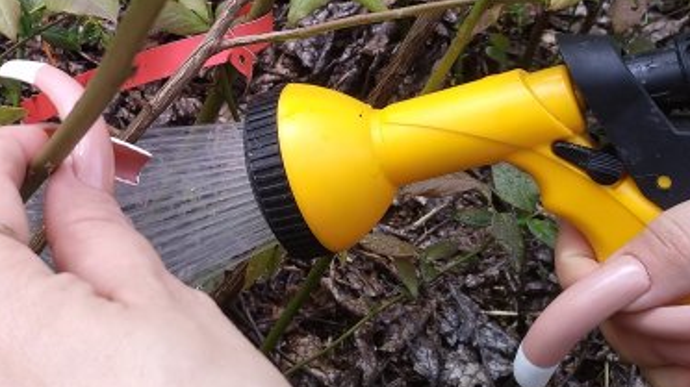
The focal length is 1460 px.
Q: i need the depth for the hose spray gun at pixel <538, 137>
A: 49.8 centimetres
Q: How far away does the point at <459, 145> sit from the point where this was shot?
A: 49.7 centimetres
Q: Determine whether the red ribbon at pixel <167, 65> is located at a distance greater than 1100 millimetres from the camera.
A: no
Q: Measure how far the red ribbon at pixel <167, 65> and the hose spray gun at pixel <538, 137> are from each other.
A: 13.5 centimetres
